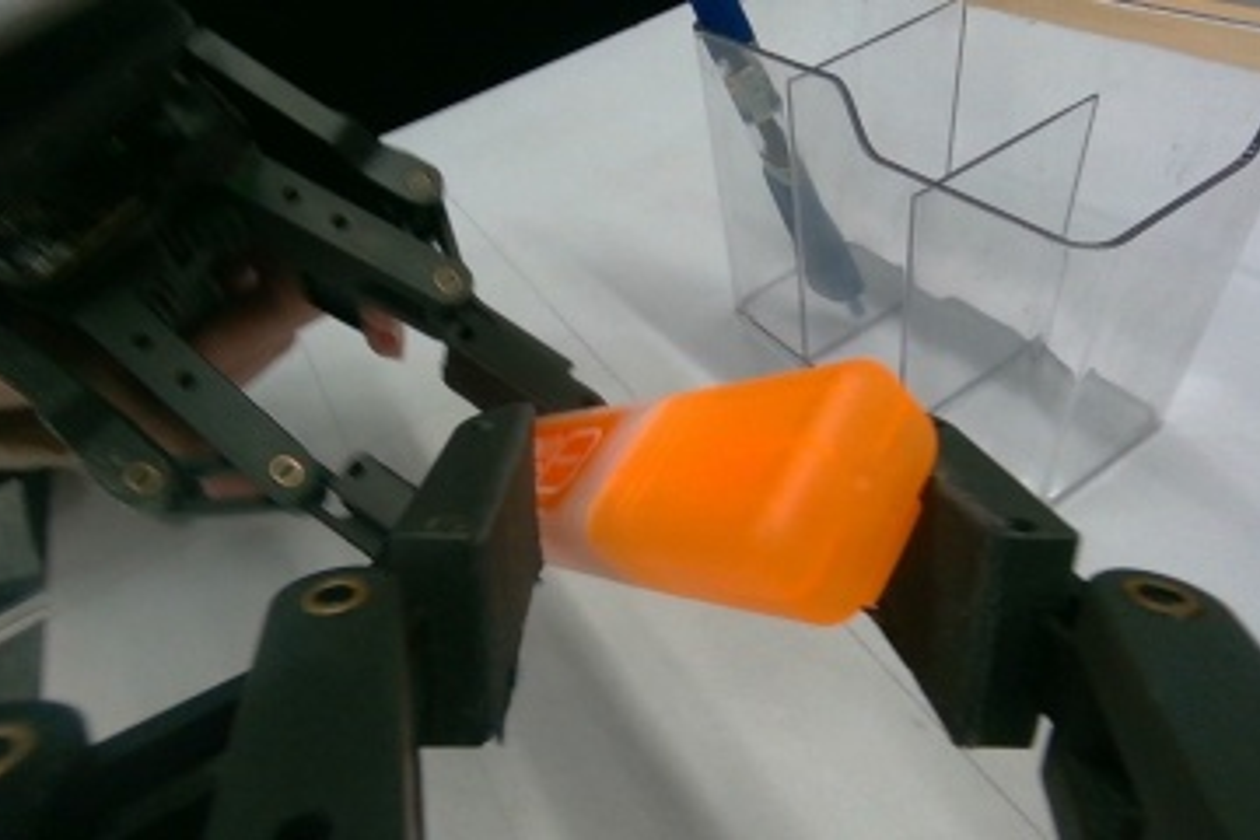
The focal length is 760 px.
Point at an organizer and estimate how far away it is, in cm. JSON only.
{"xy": [999, 159], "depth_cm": 17.3}
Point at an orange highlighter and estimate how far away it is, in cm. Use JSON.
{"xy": [729, 495], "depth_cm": 7.8}
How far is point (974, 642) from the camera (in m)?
0.074
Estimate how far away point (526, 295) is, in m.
0.313
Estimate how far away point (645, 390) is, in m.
0.260
